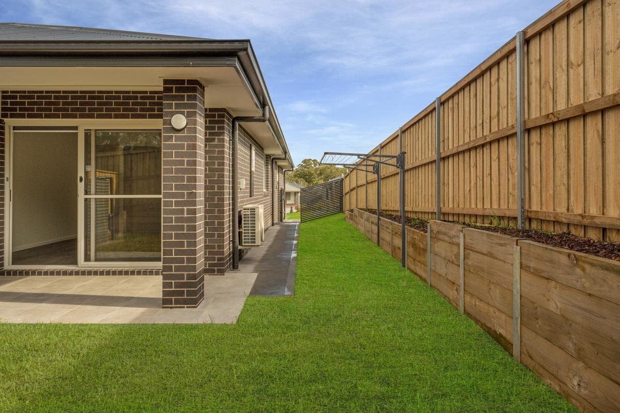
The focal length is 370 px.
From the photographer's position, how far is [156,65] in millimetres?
3564

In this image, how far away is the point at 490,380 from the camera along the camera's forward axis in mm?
2355

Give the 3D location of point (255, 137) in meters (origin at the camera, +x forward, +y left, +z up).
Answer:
(9.05, 1.35, 1.68)

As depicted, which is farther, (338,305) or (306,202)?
(306,202)

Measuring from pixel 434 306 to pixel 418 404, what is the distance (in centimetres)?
193

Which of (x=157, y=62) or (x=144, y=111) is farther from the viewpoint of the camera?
(x=144, y=111)

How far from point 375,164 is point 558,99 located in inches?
279

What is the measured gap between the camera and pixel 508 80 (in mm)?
3354

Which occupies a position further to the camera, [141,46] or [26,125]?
[26,125]

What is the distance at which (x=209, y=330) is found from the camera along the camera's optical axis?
3244 mm

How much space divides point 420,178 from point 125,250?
4844 millimetres

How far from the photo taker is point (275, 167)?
1602cm

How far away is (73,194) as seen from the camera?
9.91m

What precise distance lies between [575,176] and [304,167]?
169 ft

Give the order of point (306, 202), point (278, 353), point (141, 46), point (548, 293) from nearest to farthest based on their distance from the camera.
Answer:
point (548, 293) < point (278, 353) < point (141, 46) < point (306, 202)

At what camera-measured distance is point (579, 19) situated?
7.95 feet

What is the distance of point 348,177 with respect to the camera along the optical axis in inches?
672

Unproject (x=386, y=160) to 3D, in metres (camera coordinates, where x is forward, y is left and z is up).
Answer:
(9.02, -1.86, 1.11)

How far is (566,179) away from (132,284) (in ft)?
16.5

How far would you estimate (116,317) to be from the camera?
363cm

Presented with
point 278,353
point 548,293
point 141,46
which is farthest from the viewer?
point 141,46

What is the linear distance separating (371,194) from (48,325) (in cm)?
923

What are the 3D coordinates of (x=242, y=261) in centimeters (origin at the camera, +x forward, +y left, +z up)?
(691, 126, -102)
